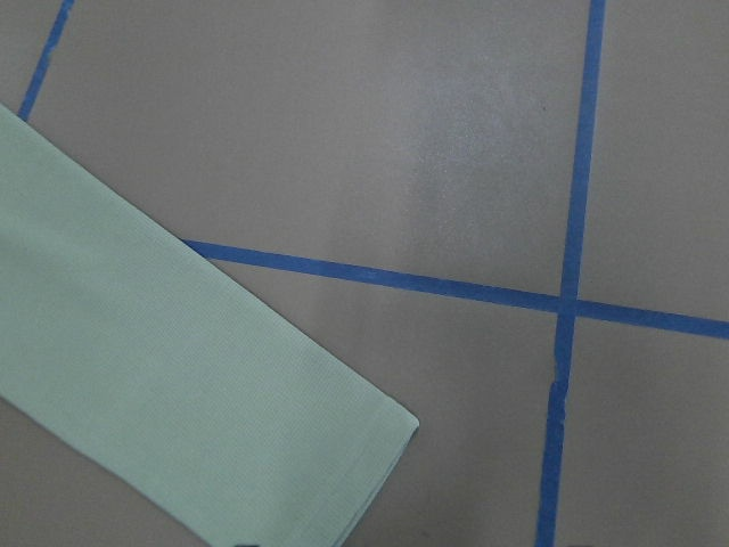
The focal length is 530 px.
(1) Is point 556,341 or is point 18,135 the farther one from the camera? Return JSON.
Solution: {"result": "point 18,135"}
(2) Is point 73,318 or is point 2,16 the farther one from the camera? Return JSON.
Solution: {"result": "point 2,16"}
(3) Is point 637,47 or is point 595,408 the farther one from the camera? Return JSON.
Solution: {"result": "point 637,47"}
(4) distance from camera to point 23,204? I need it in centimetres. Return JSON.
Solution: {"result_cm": 37.1}
